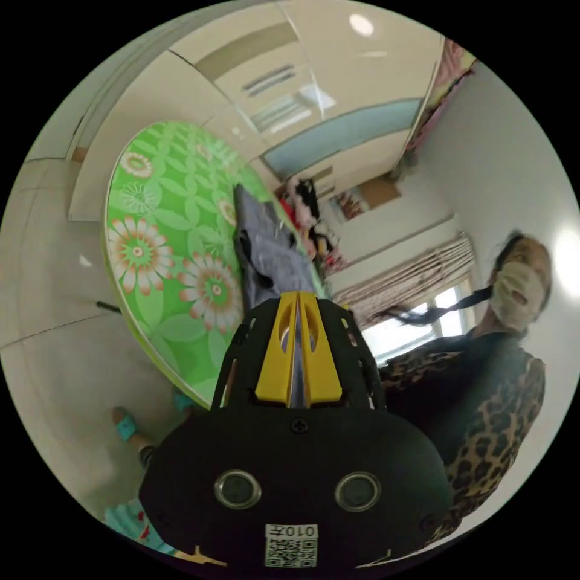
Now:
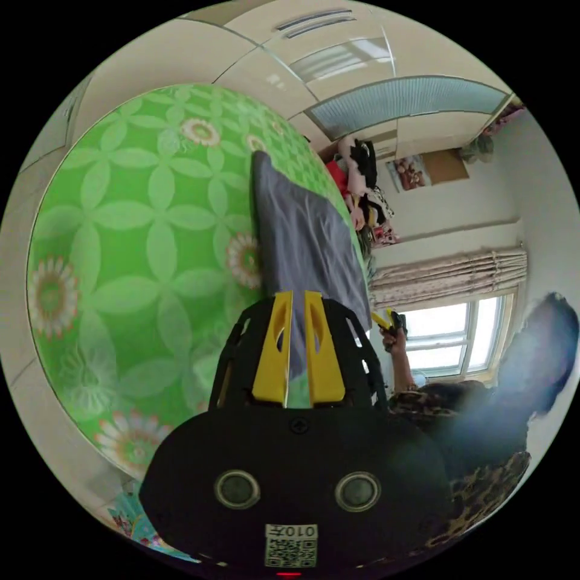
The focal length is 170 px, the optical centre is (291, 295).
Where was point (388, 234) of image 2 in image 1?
[338, 261]
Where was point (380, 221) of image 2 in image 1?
[329, 249]
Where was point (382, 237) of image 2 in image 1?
[334, 264]
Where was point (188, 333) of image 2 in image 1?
[199, 218]
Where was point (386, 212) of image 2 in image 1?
[333, 240]
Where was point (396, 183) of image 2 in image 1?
[339, 217]
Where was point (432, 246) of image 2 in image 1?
[379, 262]
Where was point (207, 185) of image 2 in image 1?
[210, 174]
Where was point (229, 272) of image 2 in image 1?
[221, 210]
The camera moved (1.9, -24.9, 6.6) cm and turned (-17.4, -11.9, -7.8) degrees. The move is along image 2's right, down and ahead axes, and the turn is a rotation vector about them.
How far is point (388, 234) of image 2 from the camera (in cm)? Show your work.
Match in image 1: (338, 261)
Lens distortion: too large to triangulate
Depth: about 179.0 cm
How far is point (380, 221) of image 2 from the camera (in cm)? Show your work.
Match in image 1: (329, 249)
Lens distortion: too large to triangulate
Depth: about 154.1 cm
